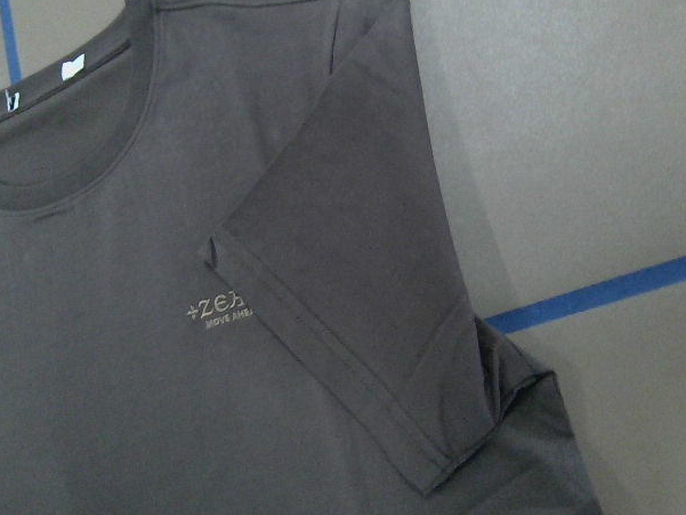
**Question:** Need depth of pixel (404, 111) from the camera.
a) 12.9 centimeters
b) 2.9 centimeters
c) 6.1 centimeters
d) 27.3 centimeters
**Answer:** d)

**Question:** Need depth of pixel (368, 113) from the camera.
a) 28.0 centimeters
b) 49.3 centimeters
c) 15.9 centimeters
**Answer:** a)

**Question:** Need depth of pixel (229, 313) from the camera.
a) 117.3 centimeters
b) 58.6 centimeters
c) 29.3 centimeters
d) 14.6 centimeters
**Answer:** c)

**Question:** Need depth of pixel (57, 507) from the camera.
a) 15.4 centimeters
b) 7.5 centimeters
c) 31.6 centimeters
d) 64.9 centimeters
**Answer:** c)

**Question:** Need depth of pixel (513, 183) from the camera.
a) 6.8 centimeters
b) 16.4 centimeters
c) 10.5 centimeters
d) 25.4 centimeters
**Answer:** d)

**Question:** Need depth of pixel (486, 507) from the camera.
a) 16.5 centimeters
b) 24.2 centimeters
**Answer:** b)

